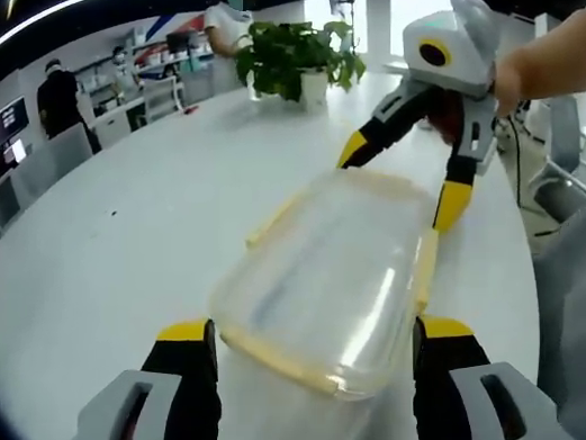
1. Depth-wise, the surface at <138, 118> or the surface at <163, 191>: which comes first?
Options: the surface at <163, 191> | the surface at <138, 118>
the surface at <163, 191>
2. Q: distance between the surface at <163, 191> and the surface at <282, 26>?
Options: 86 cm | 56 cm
56 cm
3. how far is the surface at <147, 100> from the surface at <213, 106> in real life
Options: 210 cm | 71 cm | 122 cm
210 cm
